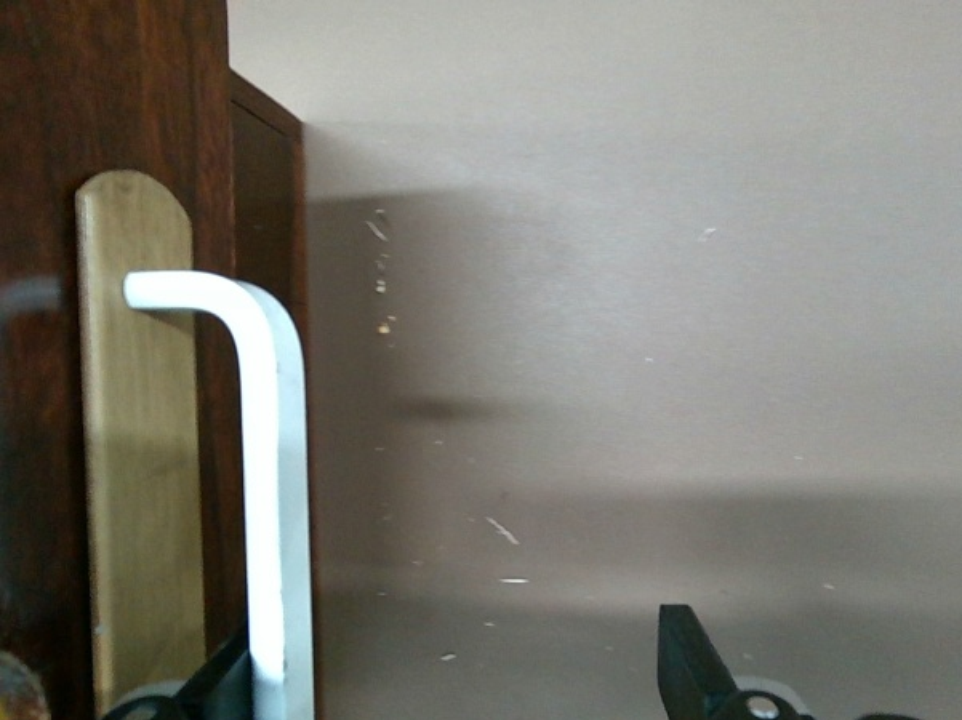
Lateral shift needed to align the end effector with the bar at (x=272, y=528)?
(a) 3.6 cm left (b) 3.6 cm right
(a)
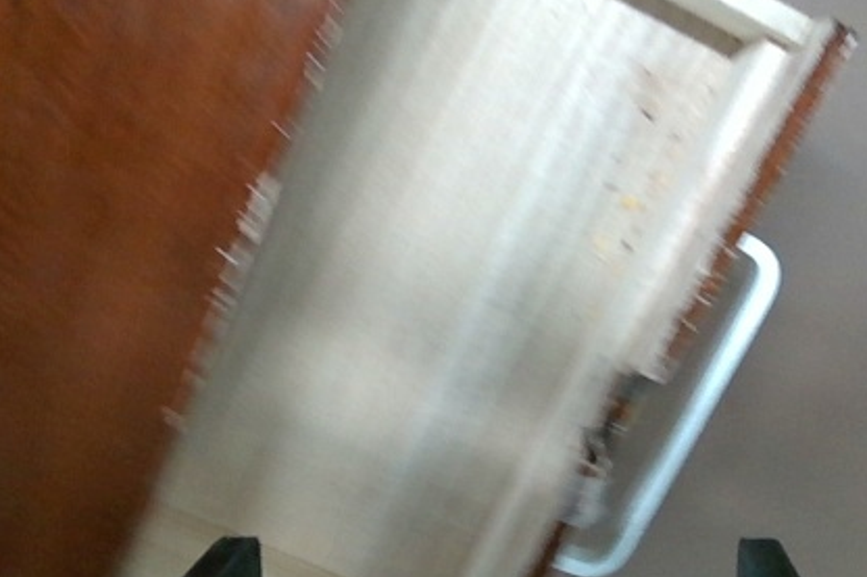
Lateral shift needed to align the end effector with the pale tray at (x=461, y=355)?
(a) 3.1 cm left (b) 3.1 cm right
(a)
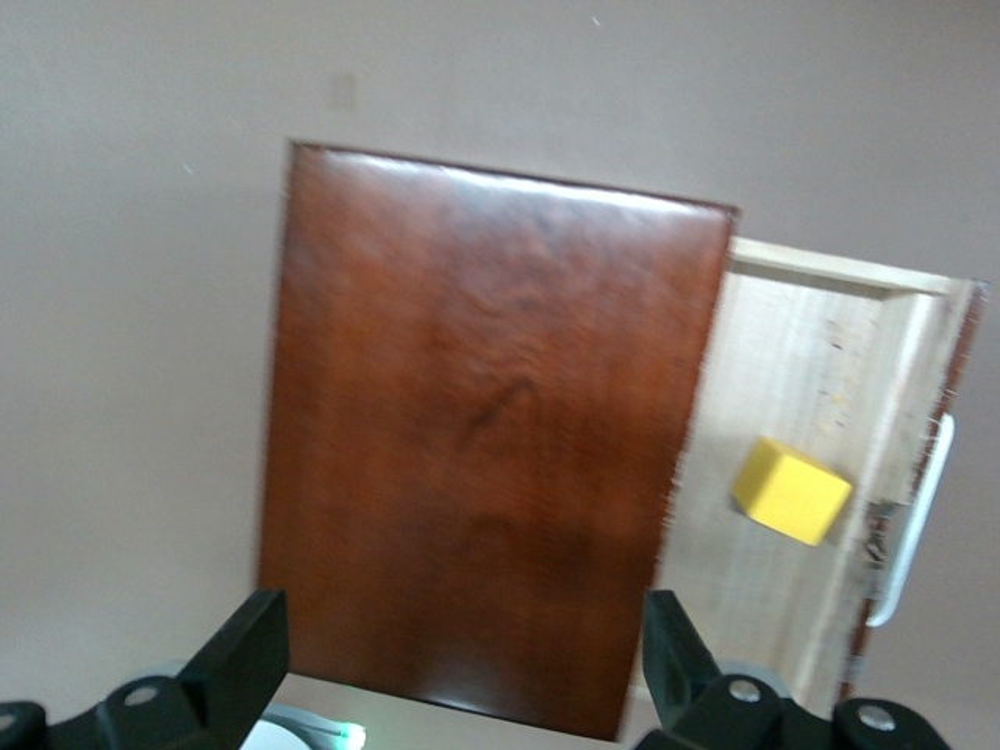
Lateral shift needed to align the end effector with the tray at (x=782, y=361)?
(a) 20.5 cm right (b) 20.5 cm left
(a)
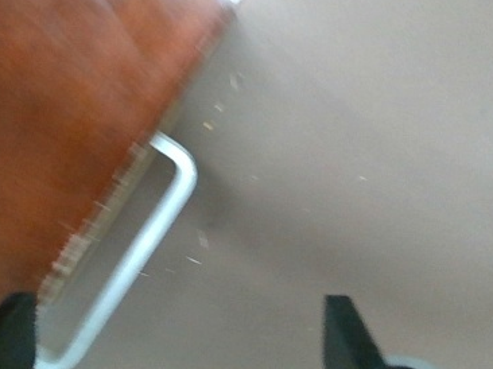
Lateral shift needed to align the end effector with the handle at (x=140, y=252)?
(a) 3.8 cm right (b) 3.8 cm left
(b)
